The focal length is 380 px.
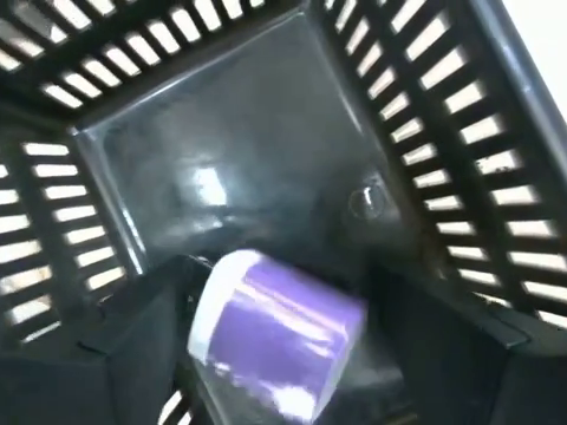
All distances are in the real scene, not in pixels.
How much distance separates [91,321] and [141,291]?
1.4 cm

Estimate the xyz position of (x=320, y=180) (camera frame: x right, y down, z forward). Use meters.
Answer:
(0.012, -0.011, 0.126)

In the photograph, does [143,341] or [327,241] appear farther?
[327,241]

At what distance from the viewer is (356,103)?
0.413 ft

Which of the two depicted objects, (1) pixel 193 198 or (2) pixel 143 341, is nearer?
(2) pixel 143 341

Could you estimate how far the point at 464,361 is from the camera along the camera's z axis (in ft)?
0.230

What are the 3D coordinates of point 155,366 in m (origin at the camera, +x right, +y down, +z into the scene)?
(-0.027, 0.032, 0.078)

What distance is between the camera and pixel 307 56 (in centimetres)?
12.9

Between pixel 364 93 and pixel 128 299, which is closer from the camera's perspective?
pixel 128 299

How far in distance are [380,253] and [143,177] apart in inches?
3.29

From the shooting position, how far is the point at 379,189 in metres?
0.123

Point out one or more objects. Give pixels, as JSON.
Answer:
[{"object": "black mesh basket", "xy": [267, 154]}]

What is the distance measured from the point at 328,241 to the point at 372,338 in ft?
0.108

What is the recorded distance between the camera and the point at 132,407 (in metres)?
0.068

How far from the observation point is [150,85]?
131 millimetres

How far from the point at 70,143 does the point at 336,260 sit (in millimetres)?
99

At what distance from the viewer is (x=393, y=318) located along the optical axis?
96 mm

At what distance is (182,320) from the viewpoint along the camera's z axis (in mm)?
99
